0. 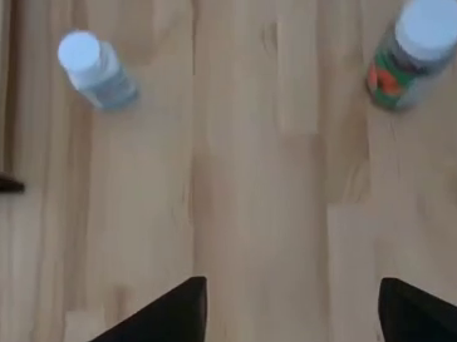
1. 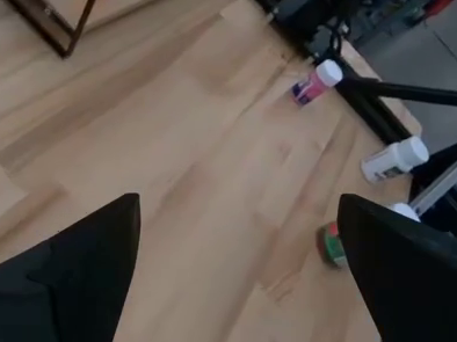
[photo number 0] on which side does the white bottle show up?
left

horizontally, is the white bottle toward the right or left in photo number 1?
right

